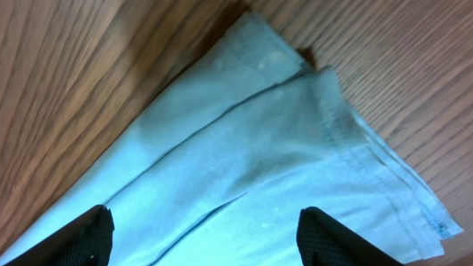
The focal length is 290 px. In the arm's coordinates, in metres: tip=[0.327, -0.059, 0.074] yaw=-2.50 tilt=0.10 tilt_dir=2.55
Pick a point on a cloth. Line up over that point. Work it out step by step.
Cloth: at (249, 147)
Going straight down, the gripper lands at: (200, 108)
Gap right in the image ≈ 0.030 m
Gap up in the image ≈ -0.027 m
Image right, in the arm's axes = (cos(yaw), sin(yaw)) = (cos(-2.50), sin(-2.50)) = (-0.801, -0.598)
Image up, in the arm's axes = (-sin(yaw), cos(yaw)) = (0.598, -0.801)
Move = gap right * image right + gap up * image up = 0.030 * (-0.801, -0.598) + (-0.027) * (0.598, -0.801) = (-0.040, 0.004) m
New position = tip + move = (0.327, -0.059) + (-0.040, 0.004) = (0.287, -0.055) m
Length of the move = sqrt((-0.040)^2 + 0.004^2) = 0.040 m
Lined up before the move (within 0.02 m)? 0.040 >= 0.02, so no
